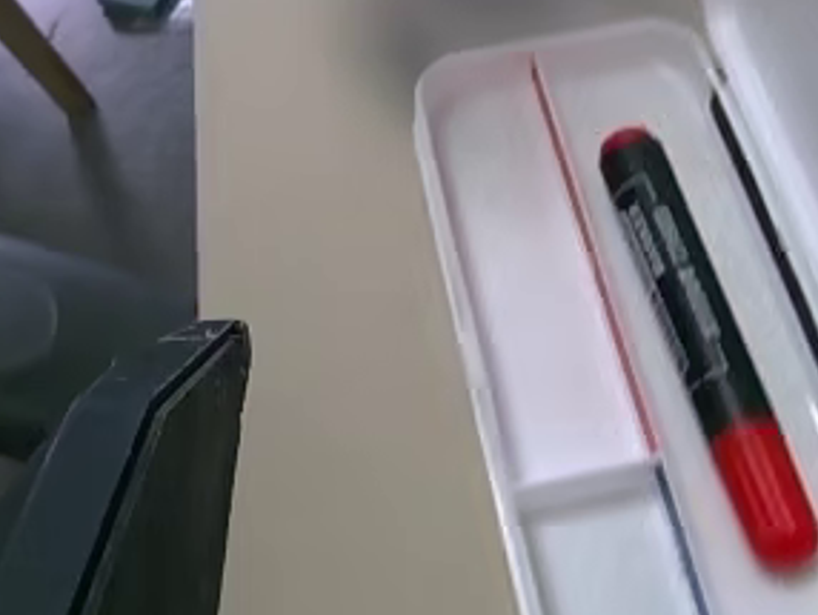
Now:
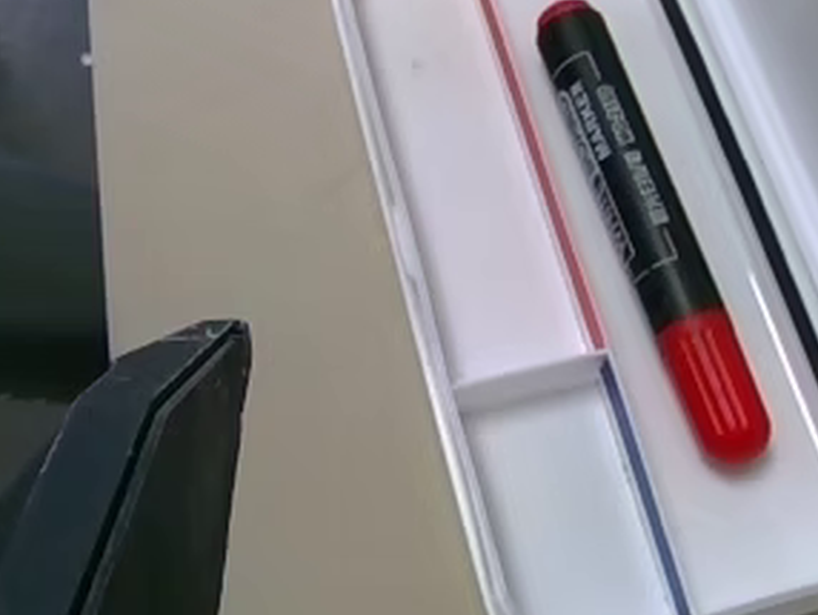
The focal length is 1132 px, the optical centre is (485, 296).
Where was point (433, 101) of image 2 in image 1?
[503, 223]
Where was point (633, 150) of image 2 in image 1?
[687, 266]
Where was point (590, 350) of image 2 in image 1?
[645, 455]
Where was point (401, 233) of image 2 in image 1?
[470, 345]
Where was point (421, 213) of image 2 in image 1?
[490, 326]
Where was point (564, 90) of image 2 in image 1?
[624, 211]
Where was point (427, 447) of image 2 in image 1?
[490, 547]
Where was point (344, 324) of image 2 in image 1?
[416, 430]
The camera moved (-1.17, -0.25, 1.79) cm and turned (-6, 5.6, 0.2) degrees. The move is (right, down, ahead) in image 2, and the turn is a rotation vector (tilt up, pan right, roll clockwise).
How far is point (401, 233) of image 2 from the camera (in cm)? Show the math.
Match in image 1: (470, 345)
Lens distortion: small
Without the rotation = (470, 345) rotated by (6, -5.6, -0.2) degrees = (359, 226)
Shift in x = 359 - 401 = -42 px
Pixels from centre = 359 - 485 = -126 px
Depth = (focal length * move right - pixels from centre * move ahead) / shift = (1132 * (-1.17) - (-126) * 1.79) / (-42) = (-1324.44 - (-225.54)) / (-42) = -1098.9 / (-42) = 26.2 cm
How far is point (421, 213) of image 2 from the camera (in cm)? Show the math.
Match in image 1: (490, 326)
Lens distortion: small
Without the rotation = (490, 326) rotated by (6, -5.6, -0.2) degrees = (379, 207)
Shift in x = 379 - 421 = -42 px
Pixels from centre = 379 - 485 = -106 px
Depth = (focal length * move right - pixels from centre * move ahead) / shift = (1132 * (-1.17) - (-106) * 1.79) / (-42) = (-1324.44 - (-189.74)) / (-42) = -1134.7 / (-42) = 27.0 cm
